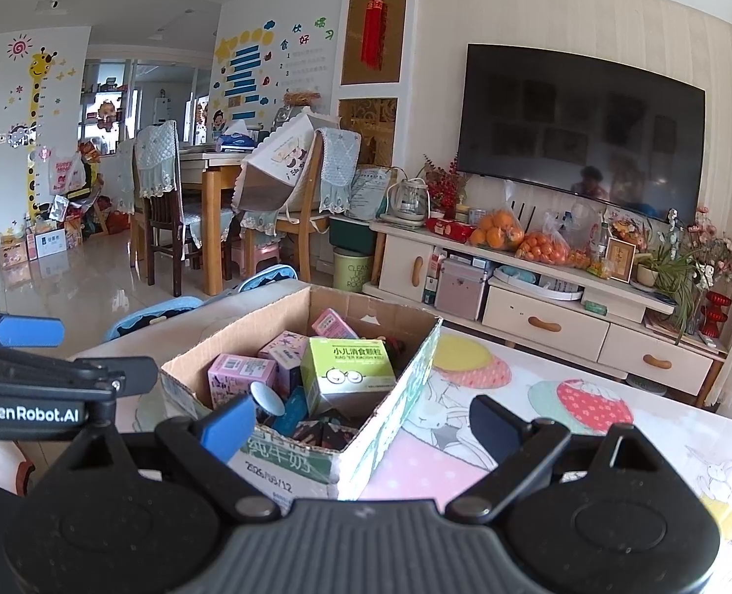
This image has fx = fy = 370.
What's the camera's distance to point (541,343)? I need it in inches.

53.3 in

From the camera's point of view, is the printed worktop at (518,396) or point (599,338) farther away?

point (599,338)

Determine whether point (661,440) is positioned at a distance of less than 26 in from the camera. Write 1 for yes and 0 for no.

1

Who's closer to the camera, point (422,51) or point (675,350)?

point (675,350)

Which has the larger depth value, point (651,129) or point (581,391)?

point (651,129)

Between the printed worktop at (518,396) and point (675,350), what's the distance? I need it in inches.

44.6 in

